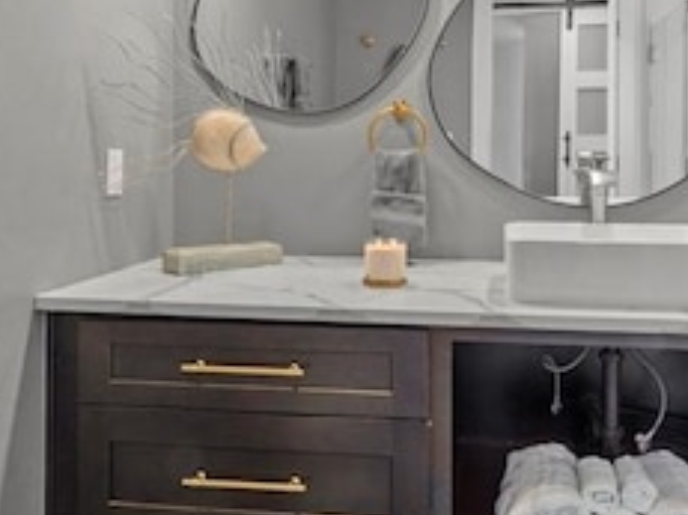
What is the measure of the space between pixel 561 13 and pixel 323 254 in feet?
3.12

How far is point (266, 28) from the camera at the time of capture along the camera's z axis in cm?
239

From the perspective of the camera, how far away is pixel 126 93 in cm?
219

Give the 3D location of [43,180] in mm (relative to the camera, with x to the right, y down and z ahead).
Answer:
(-628, -172, 1843)

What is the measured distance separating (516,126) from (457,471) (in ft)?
2.99

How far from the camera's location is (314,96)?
7.85ft

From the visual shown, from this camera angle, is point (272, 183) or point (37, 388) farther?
point (272, 183)

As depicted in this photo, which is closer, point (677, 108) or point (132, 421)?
point (132, 421)

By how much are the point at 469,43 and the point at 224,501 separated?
1.32 m

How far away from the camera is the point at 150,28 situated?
2.32 meters

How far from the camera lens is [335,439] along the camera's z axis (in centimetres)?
173

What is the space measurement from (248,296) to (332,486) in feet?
1.37

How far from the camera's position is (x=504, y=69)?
2270mm

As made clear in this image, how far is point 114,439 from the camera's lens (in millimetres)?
1864

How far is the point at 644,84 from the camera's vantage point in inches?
86.2

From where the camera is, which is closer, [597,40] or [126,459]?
[126,459]

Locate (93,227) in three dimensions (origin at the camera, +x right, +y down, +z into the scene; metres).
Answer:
(-0.58, -0.08, 2.07)

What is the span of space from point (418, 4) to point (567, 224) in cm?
74

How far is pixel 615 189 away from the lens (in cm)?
223

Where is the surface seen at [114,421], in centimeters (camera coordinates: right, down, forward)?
(-47, 33, 186)

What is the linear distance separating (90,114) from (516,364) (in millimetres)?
1239
